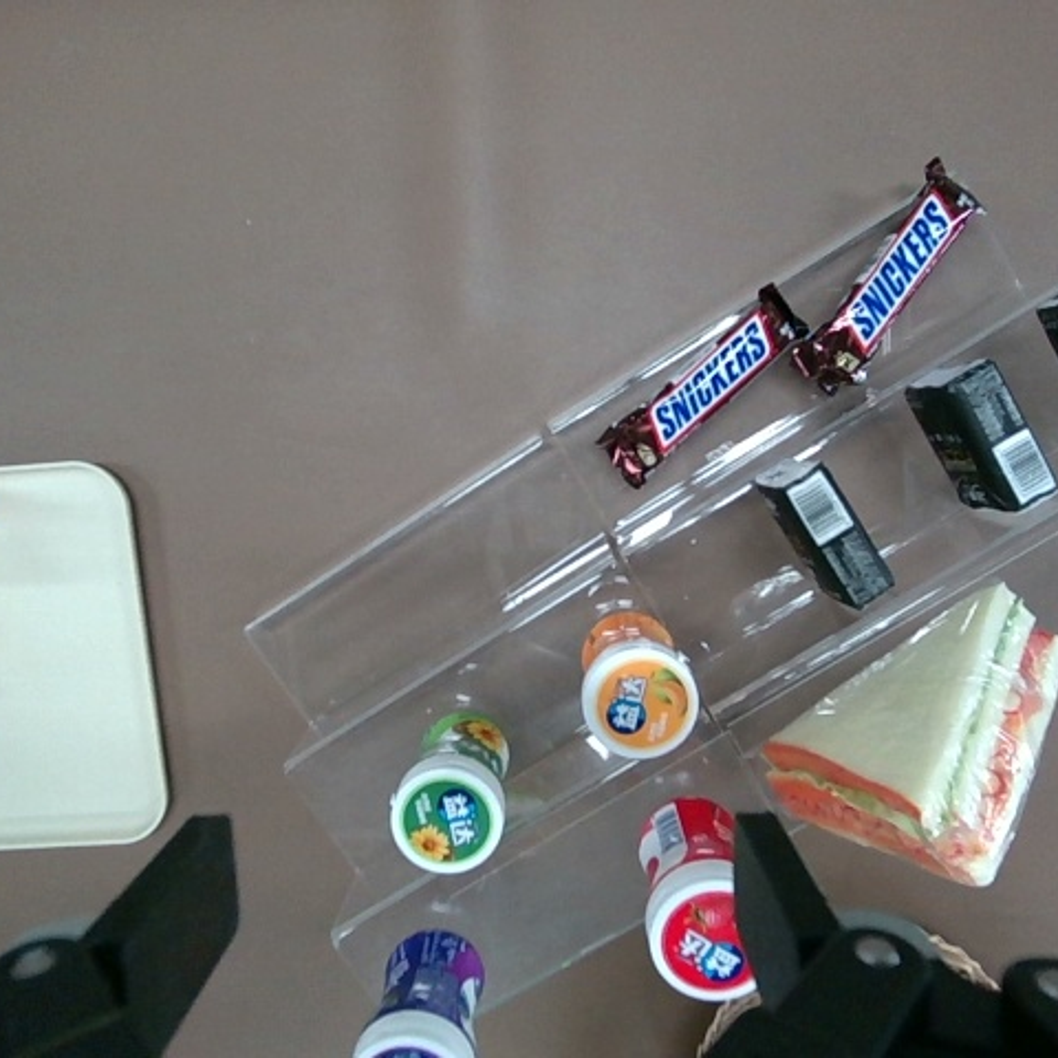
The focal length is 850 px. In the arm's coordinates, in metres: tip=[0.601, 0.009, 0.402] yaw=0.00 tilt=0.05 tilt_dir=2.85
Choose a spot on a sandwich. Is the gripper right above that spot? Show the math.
Sandwich: at (911, 761)
Going straight down, the gripper lands at: (565, 540)
Gap right in the image ≈ 0.143 m
Gap up in the image ≈ -0.060 m
Image right, in the arm's axes = (cos(yaw), sin(yaw)) = (cos(0.00), sin(0.00)) = (1.000, 0.000)
Image up, in the arm's axes = (-sin(yaw), cos(yaw)) = (0.000, 1.000)
Move = gap right · image right + gap up · image up = 0.143 · (1.000, 0.000) + (-0.060) · (0.000, 1.000) = (0.143, -0.060) m
Goal = tip + move = (0.601, 0.009) + (0.143, -0.060) = (0.744, -0.051) m
Distance to move = √(0.143² + (-0.060)²) = 0.155 m
Lined up (within 0.02 m)? 0.155 ≥ 0.02, so no
